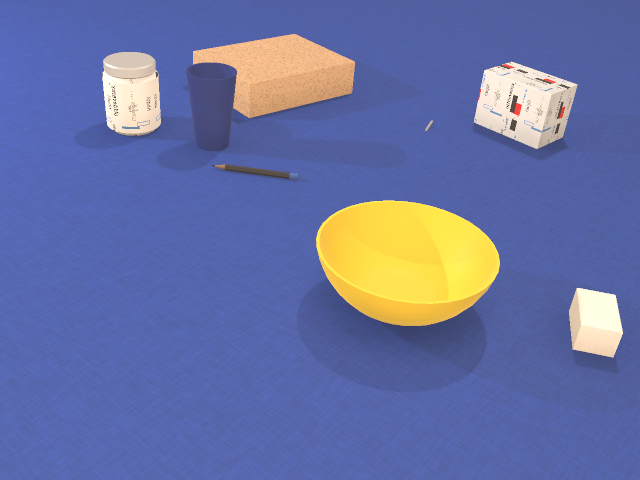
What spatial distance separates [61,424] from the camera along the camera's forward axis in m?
0.54

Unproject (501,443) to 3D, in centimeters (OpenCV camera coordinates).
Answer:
(14.4, 16.1, 55.9)

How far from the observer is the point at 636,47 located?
1500mm

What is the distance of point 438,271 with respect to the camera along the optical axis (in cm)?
73.0

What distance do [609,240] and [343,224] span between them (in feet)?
1.09

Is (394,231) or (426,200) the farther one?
(426,200)

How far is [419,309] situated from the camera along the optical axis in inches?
23.91

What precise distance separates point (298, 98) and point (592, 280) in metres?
0.54

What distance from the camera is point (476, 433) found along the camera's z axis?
56.6 centimetres

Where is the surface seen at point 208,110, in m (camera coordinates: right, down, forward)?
(-0.144, -0.167, 0.912)

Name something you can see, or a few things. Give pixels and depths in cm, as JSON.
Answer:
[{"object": "box", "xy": [282, 73], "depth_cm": 106.3}]

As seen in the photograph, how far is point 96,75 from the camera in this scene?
1.15 m

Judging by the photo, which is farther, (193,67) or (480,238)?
(193,67)

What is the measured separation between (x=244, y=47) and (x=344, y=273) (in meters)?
0.58

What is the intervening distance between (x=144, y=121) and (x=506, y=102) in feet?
1.71

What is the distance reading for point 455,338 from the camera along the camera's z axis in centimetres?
66.2

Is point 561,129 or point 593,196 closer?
point 593,196

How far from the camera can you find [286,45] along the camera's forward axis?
1175 millimetres
